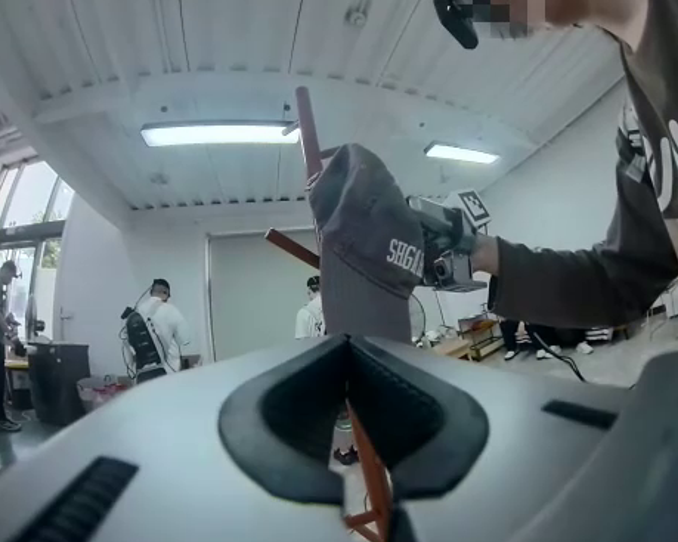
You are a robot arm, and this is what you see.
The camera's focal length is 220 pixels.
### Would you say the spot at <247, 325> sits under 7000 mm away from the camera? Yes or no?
yes

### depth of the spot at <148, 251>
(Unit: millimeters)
2489

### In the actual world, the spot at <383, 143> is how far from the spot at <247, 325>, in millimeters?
2867

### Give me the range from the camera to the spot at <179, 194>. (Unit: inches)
94.0

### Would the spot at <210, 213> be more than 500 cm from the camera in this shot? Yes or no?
no

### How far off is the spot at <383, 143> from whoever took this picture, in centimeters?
223.5

